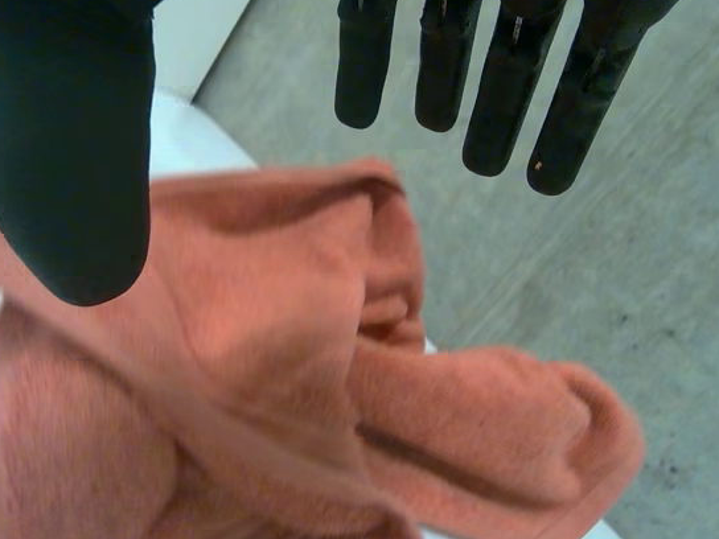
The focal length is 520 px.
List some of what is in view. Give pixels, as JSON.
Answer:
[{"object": "towel", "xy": [246, 400]}]

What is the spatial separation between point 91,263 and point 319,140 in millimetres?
628

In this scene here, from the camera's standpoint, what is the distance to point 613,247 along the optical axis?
1.616ft

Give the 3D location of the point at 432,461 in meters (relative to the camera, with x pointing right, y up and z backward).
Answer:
(0.041, -0.108, -0.295)

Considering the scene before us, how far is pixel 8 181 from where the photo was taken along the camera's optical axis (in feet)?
0.227

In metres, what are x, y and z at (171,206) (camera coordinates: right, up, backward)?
(-0.102, 0.034, -0.281)

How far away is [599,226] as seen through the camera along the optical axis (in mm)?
501

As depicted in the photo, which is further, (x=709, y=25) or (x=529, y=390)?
(x=709, y=25)

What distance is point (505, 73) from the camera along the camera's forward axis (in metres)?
0.131

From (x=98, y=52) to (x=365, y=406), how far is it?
249 millimetres

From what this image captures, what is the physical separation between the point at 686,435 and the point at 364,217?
1.137 feet

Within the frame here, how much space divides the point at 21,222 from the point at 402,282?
328 mm

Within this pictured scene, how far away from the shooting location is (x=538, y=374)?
1.016 feet

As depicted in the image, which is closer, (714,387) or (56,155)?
(56,155)

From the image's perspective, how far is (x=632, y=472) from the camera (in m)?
0.325

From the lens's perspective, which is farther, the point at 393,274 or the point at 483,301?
the point at 483,301

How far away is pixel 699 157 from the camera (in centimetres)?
46.0

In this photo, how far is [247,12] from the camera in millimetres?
773
